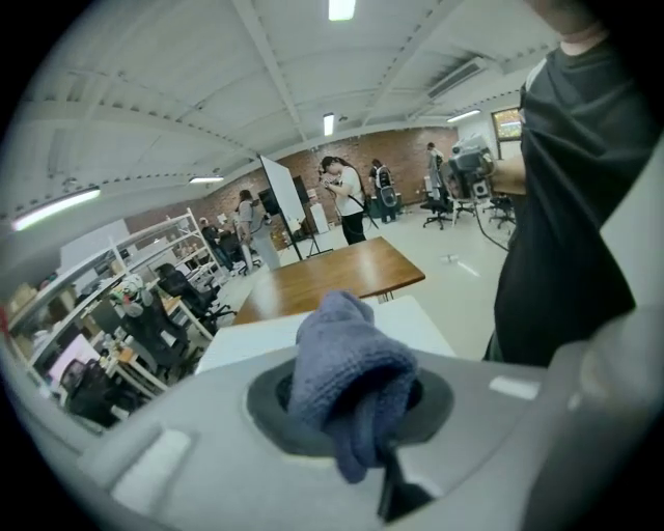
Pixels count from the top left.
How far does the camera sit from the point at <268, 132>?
261.7cm
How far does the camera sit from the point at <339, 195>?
176.6cm
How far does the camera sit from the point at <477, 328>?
88.8cm
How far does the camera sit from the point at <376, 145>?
370.6cm
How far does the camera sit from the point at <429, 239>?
225.9cm
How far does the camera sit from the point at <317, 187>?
404.4cm
